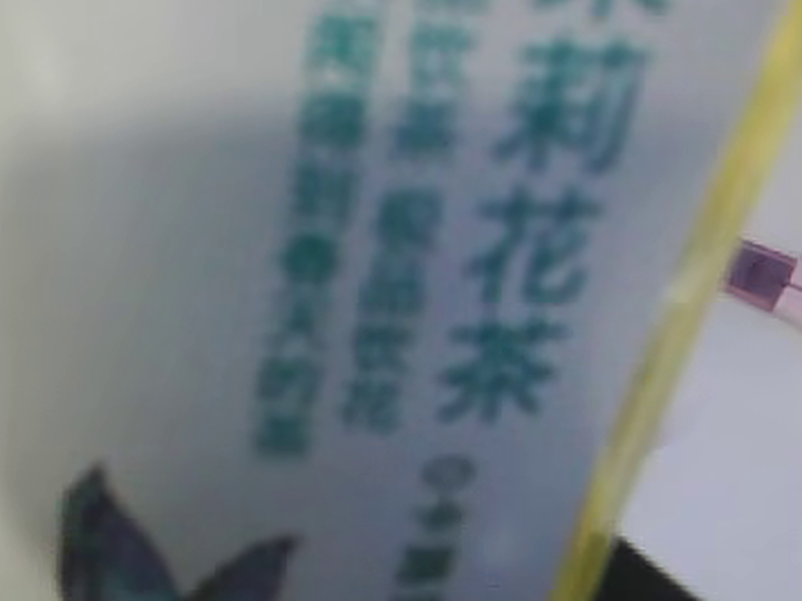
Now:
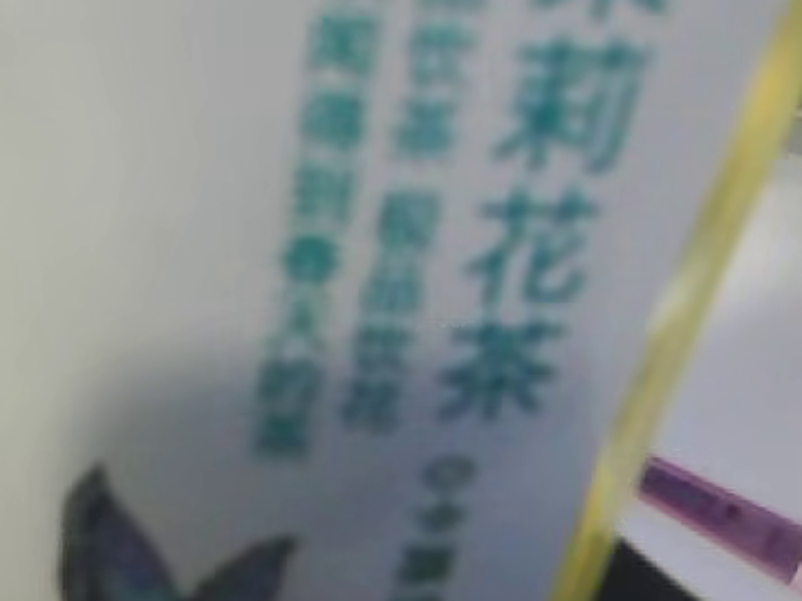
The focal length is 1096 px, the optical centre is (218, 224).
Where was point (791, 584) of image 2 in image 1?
[774, 311]
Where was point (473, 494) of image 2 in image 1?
on the gripper
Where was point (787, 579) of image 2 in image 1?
[770, 307]
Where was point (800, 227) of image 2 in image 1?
out of view
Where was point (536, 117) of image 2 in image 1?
moved
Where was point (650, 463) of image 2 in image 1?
hidden
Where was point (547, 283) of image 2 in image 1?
moved
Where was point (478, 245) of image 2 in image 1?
moved
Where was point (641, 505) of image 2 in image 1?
hidden
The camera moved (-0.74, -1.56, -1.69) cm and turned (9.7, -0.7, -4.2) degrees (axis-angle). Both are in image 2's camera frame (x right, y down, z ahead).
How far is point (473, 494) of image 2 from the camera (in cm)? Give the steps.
Match in image 1: it moves with the camera, so can't triangulate
Depth: about 6.1 cm
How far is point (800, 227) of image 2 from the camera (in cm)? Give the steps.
Match in image 1: out of view, so can't triangulate
Depth: about 42.9 cm
